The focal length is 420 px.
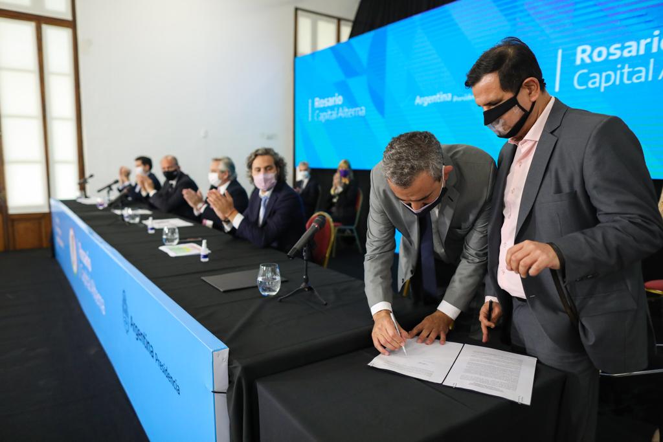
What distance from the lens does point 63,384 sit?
2.35 metres

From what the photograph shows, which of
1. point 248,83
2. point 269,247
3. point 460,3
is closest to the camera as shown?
point 269,247

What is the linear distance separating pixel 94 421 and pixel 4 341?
1.45 m

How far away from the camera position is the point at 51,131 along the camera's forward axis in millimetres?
5973

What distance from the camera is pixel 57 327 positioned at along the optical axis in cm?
318

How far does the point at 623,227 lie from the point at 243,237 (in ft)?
7.17

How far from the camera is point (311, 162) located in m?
7.55

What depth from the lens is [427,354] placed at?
118cm

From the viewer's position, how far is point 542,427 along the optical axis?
1.04m

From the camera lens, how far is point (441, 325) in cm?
131

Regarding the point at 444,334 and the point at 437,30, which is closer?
the point at 444,334

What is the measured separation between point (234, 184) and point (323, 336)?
2.88m

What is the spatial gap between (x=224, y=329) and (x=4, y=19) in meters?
6.51

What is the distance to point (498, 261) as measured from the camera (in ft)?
4.27

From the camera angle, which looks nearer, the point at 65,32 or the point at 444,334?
the point at 444,334

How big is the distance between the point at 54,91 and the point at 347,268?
4863mm

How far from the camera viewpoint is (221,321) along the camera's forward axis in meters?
1.35

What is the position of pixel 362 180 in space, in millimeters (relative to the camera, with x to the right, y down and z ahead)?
(477, -622, 6480)

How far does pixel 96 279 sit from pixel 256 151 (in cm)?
134

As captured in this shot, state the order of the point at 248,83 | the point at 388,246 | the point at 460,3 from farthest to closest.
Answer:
1. the point at 248,83
2. the point at 460,3
3. the point at 388,246

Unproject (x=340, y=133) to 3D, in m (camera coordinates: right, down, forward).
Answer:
(0.15, -1.40, 6.71)

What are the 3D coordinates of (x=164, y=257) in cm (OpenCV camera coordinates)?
(-89, 20, 222)

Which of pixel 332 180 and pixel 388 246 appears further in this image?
pixel 332 180
